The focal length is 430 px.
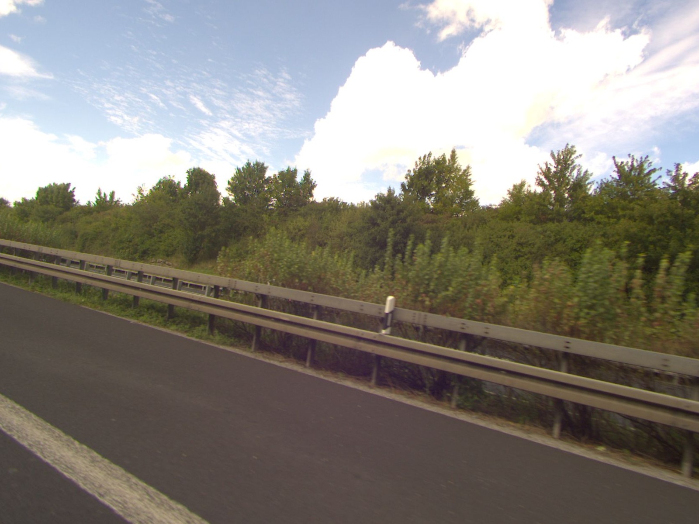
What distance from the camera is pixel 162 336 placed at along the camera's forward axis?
299 inches

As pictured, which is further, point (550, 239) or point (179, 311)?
point (550, 239)

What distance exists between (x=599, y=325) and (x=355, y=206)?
124 feet

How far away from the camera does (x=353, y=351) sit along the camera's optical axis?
7.44 metres

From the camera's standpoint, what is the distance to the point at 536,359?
7042mm

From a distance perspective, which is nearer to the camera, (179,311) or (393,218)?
(179,311)

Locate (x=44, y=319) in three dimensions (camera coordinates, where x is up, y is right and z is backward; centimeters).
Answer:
(-99, -537, -768)

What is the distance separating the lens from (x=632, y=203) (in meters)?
23.3

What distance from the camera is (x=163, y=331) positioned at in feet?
28.4

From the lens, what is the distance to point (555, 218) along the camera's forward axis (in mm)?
30229

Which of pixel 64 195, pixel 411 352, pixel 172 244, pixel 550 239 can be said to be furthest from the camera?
pixel 64 195

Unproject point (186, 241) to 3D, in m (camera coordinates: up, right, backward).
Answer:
(1.97, -16.70, -44.49)

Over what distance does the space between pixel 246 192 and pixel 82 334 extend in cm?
4402

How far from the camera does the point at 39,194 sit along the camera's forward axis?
257ft

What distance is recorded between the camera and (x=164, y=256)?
4938 cm

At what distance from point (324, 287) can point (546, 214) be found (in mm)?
26734

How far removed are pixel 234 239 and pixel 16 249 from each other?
30902 millimetres

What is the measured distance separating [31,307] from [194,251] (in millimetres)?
36833

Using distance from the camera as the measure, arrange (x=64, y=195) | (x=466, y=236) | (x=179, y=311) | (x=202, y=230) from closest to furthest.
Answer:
(x=179, y=311)
(x=466, y=236)
(x=202, y=230)
(x=64, y=195)

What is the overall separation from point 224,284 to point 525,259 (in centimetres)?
2348

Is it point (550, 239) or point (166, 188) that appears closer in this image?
point (550, 239)

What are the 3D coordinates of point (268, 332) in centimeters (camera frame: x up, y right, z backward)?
(-137, -163, -870)

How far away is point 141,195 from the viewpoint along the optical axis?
59.7m
